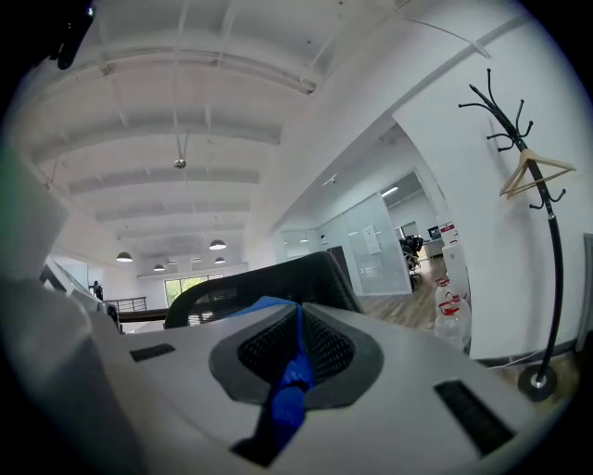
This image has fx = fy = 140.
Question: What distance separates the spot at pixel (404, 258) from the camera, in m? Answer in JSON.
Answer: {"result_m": 2.55}

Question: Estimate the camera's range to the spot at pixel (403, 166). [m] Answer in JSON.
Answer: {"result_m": 2.26}

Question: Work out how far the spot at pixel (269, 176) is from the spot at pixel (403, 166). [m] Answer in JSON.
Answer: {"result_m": 2.89}

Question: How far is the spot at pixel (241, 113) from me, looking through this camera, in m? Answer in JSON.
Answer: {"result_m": 1.78}

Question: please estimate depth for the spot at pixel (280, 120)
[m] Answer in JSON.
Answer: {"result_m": 2.08}

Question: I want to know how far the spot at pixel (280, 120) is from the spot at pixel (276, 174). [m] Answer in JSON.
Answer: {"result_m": 1.05}

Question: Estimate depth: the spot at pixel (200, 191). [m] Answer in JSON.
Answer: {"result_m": 3.19}

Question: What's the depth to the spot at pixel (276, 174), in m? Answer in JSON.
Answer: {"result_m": 2.73}

